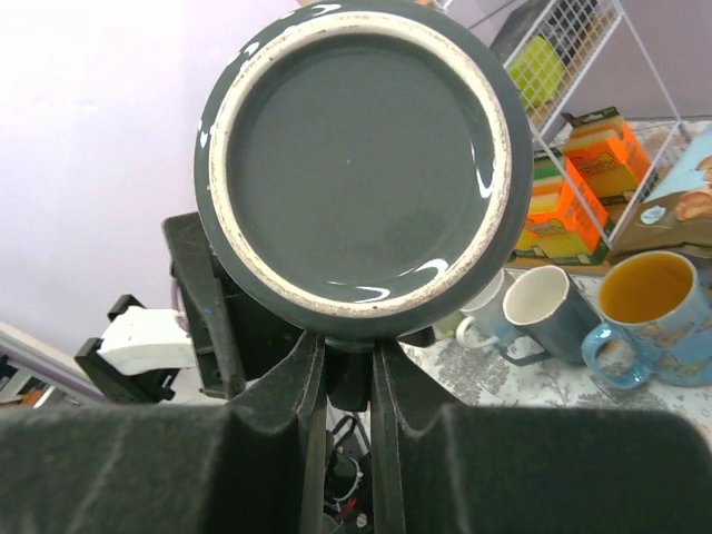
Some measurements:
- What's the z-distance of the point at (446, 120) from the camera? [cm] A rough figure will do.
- Looks like 10 cm.
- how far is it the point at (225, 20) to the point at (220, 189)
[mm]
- Close to 777 mm.
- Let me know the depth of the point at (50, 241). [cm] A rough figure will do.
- Its depth is about 76 cm.
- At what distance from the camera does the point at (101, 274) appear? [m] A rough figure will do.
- The camera is 0.80 m from the point at (101, 274).
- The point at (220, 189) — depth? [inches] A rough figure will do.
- Maybe 4 in.
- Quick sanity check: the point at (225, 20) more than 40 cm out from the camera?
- yes
